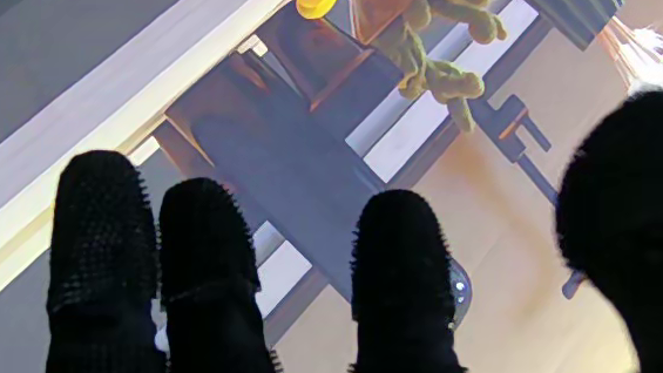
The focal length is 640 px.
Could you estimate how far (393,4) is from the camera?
21.23 inches

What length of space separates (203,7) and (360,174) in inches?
6.51

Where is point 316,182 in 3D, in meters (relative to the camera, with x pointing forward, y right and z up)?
(0.466, -0.013, 0.002)

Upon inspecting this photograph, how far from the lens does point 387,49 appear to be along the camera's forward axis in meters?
0.52

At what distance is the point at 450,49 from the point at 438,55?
1.4 centimetres

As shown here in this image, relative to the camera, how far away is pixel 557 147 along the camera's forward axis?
0.57 metres

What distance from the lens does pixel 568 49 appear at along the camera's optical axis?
1.998 feet

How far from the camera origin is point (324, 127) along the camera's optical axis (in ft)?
1.58

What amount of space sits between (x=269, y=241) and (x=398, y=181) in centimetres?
11.5

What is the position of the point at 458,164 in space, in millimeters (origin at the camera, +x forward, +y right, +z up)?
(523, 95, 15)

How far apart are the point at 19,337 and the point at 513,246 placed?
36.8 cm

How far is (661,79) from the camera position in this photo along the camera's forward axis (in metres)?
0.65

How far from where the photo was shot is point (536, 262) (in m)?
0.53

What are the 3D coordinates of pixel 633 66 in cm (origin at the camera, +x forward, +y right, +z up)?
(64.0, 26.6, 10.6)

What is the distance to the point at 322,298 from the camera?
44.2cm

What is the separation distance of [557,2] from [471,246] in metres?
0.25

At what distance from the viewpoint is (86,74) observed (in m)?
0.41

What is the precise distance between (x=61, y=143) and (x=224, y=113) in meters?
0.12
